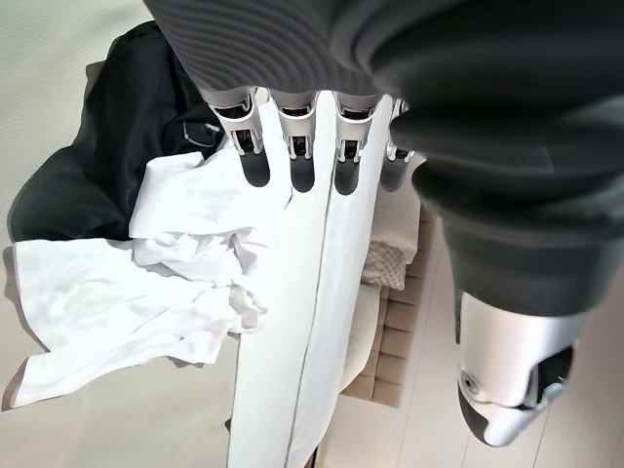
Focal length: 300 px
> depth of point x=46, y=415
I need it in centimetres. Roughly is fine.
Approximately 28 centimetres
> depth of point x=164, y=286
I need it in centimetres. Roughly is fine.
Approximately 35 centimetres
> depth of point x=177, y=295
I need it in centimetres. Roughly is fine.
Approximately 38 centimetres
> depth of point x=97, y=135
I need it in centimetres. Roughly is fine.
Approximately 27 centimetres
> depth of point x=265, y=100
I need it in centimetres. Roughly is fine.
Approximately 47 centimetres
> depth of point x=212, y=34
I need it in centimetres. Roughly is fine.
Approximately 6 centimetres
